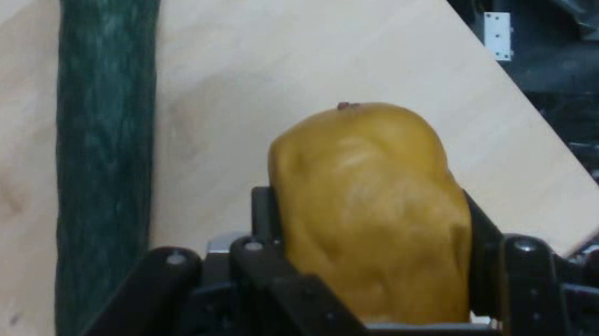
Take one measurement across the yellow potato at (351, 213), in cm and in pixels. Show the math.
Physical size ≈ 4.4 cm
Edge pixels: (279, 213), (470, 213)
Size in pixels = 470 − 279 = 191 px
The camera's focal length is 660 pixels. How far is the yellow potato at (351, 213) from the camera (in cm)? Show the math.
Distance = focal length × physical size ÷ size in pixels = 660 × 4.4 ÷ 191 = 15.2 cm
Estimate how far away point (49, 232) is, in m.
0.276
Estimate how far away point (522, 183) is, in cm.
27.2
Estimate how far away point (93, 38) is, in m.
0.245
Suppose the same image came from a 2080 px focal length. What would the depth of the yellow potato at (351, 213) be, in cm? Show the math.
Distance = focal length × physical size ÷ size in pixels = 2080 × 4.4 ÷ 191 = 47.9 cm
